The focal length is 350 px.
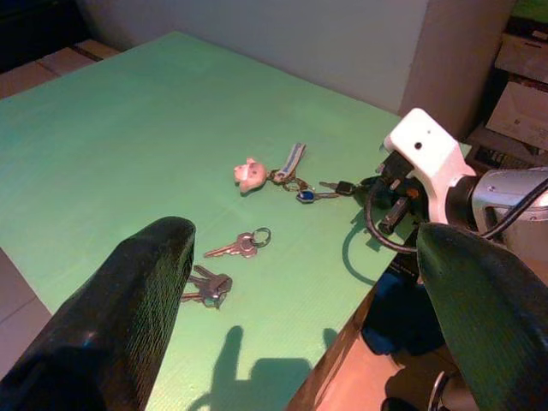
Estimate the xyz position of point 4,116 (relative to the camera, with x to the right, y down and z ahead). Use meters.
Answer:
(-0.398, -0.134, 0.505)

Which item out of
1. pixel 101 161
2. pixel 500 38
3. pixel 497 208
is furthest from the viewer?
pixel 500 38

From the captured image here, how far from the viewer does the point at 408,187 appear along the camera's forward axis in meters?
0.311

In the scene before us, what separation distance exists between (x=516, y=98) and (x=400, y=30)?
1.881ft

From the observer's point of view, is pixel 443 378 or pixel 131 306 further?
pixel 443 378

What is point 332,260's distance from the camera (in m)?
0.342

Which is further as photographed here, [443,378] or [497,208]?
[443,378]

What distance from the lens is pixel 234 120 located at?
0.493 m

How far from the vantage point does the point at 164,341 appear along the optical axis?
83 millimetres

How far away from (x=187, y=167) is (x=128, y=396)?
383mm

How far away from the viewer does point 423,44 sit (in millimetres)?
436

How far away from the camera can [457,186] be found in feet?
0.925

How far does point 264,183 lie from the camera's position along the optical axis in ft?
1.335

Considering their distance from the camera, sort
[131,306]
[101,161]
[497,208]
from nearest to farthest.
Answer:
[131,306] → [497,208] → [101,161]

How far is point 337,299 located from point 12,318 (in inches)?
34.84

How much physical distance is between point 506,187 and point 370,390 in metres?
0.649

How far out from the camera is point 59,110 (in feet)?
1.691

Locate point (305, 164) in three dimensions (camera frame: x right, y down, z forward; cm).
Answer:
(3.6, -5.3, 42.9)

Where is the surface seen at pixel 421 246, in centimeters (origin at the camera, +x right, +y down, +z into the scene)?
(4.2, 1.1, 10.0)

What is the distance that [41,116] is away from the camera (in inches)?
19.89

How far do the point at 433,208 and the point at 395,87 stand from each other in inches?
9.82

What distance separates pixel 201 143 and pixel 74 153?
0.165m

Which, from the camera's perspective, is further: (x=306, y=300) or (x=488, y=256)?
(x=306, y=300)
